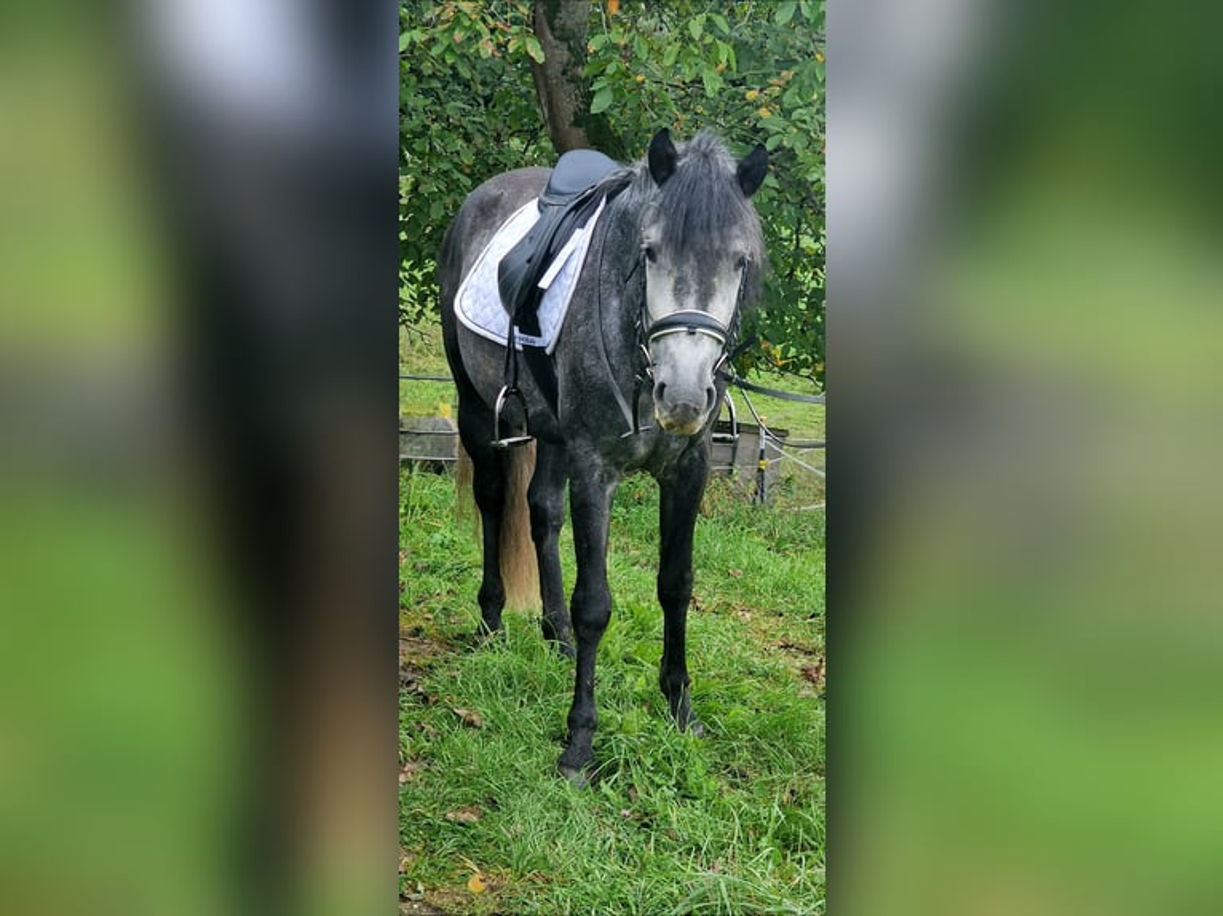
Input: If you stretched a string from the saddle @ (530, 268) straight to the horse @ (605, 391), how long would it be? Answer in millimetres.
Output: roughly 475 mm
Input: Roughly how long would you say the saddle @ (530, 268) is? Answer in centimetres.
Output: I'd say 84.3 cm.
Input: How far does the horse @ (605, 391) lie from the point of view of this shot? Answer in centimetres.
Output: Estimated at 371.0 cm.
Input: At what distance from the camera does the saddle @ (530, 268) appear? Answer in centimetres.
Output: Depth: 396.7 cm.
